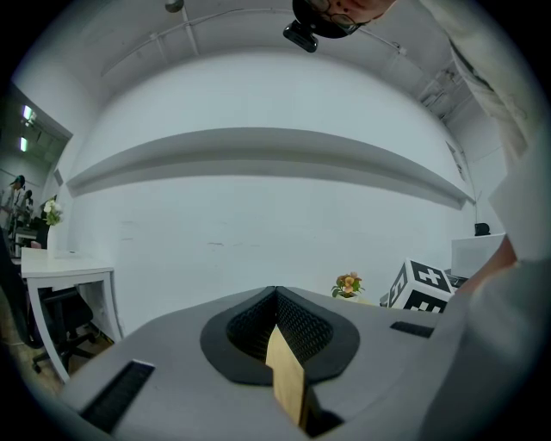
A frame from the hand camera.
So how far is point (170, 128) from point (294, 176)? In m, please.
I get 0.693 m.
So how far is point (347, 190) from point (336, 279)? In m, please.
I get 0.459 m.
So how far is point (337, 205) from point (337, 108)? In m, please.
I get 0.545 m.
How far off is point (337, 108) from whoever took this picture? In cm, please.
54.3 cm from the camera.
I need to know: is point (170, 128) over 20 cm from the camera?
yes
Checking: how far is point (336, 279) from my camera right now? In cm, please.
Roughly 55.6 cm from the viewpoint.
